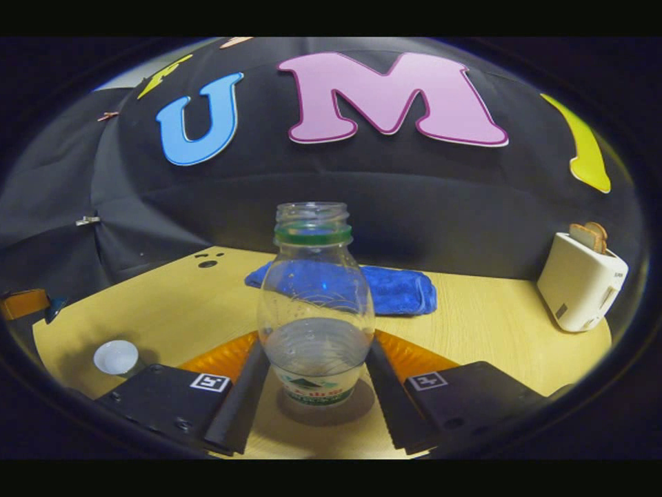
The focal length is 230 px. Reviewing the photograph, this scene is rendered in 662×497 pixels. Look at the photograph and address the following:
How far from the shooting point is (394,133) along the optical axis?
36.0 cm

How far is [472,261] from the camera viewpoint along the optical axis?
0.432 m

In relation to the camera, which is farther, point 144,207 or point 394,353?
point 144,207

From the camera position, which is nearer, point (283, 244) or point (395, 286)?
point (283, 244)

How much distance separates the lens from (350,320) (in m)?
0.100

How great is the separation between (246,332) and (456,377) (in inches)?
11.41

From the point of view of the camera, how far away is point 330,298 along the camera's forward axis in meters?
0.097

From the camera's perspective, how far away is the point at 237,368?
3.39 inches

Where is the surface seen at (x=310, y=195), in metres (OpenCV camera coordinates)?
(-0.041, -0.130, 0.477)

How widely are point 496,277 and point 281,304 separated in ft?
1.740

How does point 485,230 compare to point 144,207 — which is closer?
point 485,230

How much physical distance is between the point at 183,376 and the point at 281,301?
0.059 metres

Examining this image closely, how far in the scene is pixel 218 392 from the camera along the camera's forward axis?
0.059 meters

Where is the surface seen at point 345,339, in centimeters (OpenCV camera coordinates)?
(0.8, 4.8, 9.9)

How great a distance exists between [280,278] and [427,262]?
440 mm

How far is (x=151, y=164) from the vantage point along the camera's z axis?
50.1 cm

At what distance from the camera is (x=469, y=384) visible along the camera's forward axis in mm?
61
